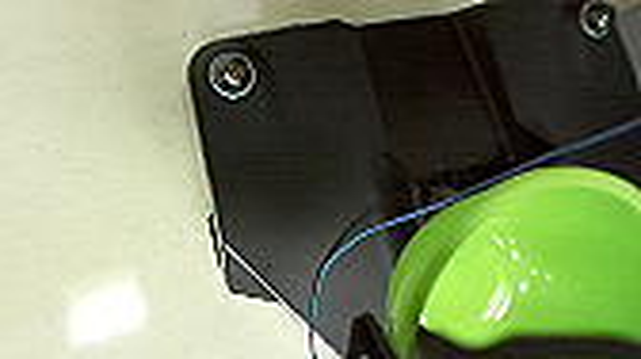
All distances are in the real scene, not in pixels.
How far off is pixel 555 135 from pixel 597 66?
0.436 ft

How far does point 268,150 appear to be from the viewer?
0.415 metres

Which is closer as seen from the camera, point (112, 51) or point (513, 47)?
point (513, 47)

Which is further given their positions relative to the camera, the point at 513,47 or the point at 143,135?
the point at 143,135

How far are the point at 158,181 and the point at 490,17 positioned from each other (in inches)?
25.28

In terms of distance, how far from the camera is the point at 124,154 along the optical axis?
681mm

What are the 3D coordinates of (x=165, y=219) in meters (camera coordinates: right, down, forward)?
(-0.306, 0.080, 0.688)

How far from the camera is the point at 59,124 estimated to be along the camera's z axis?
2.189 ft

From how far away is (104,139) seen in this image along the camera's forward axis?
0.677 meters

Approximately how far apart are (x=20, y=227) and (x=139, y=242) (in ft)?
0.704

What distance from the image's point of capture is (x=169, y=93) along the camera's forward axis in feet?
2.285

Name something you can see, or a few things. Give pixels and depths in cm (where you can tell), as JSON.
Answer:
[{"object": "pale speckled floor", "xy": [97, 192], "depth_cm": 67.3}, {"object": "green bowl", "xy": [536, 269]}]

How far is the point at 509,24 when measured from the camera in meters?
0.499

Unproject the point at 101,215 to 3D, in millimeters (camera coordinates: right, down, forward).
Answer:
(-426, 70, 672)

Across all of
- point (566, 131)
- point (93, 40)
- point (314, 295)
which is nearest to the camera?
point (314, 295)

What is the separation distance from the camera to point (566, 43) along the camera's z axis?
50.7cm

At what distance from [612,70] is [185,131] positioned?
28.76 inches

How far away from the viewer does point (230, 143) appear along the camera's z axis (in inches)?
16.12
